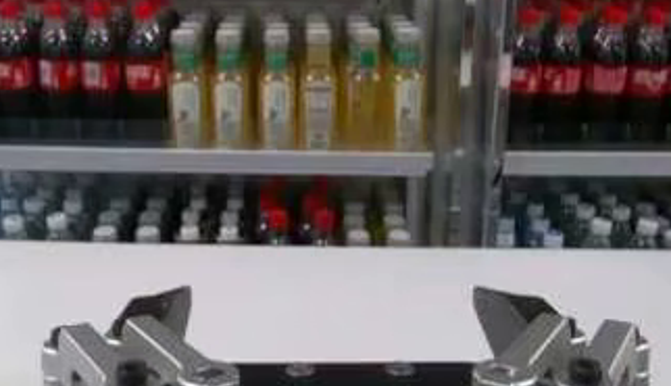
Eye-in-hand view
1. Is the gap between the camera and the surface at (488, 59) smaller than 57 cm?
no
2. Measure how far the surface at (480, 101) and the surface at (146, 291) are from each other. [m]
0.638 m
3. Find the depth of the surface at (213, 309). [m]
0.500 m
